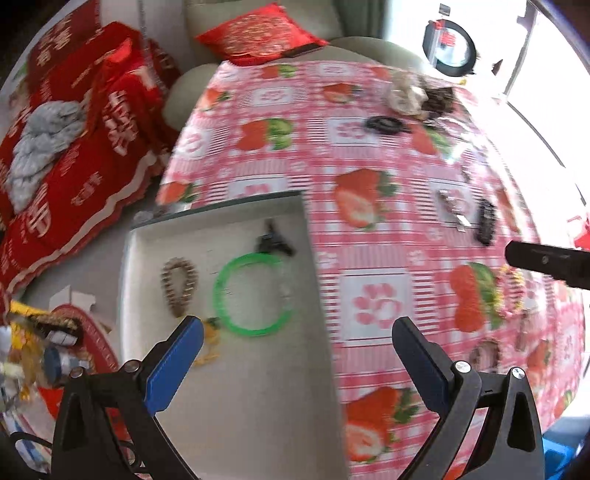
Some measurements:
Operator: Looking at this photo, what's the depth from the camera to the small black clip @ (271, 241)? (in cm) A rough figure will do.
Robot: 22 centimeters.
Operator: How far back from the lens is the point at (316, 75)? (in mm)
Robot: 375 millimeters.
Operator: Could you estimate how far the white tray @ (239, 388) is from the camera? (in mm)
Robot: 177 millimeters.
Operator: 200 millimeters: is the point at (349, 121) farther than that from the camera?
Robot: Yes.
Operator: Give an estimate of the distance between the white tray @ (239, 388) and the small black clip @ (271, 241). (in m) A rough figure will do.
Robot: 0.14 meters.
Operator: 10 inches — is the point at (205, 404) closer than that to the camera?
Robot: Yes.
